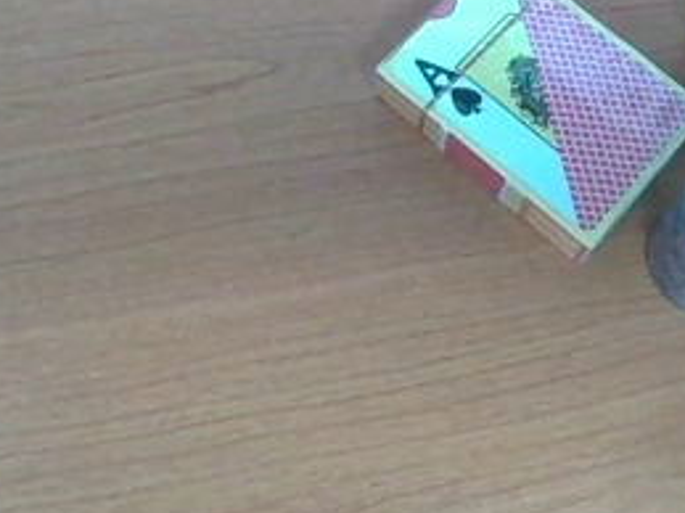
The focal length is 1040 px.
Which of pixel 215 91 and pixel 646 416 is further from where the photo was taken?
pixel 215 91

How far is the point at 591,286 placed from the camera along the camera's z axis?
333mm

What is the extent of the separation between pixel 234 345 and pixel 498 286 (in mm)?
86

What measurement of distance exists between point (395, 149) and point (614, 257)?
0.08 metres

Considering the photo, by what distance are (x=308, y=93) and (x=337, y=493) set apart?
0.13m

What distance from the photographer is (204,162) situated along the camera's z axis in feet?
1.15

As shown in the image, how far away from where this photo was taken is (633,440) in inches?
12.64

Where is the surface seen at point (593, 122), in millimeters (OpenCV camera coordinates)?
(81, -43, 324)

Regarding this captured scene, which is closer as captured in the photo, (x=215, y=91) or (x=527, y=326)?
(x=527, y=326)

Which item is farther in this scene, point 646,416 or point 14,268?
point 14,268

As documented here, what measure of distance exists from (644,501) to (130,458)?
0.16 metres

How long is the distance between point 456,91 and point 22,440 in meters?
0.17

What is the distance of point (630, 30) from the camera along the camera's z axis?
0.35 meters

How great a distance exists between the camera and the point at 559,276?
33.4 cm

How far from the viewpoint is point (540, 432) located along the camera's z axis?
323 mm

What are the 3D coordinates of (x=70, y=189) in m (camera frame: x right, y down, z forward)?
(-0.088, -0.023, 0.349)

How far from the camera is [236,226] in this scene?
343 millimetres

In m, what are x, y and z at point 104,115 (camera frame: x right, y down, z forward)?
(-0.079, -0.048, 0.355)

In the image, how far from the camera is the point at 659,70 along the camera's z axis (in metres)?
0.35

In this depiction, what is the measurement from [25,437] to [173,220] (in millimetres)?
79

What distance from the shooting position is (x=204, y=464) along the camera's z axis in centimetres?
32.6
